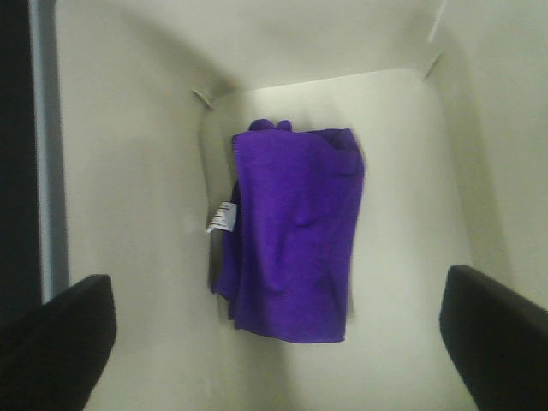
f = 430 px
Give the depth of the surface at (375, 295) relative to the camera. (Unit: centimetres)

41.6 cm

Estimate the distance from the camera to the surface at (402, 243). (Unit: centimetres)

42.3 cm

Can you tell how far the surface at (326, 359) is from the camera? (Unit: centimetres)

41.0 cm

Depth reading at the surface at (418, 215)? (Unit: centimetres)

42.6 cm

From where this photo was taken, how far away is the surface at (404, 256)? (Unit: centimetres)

42.0 cm

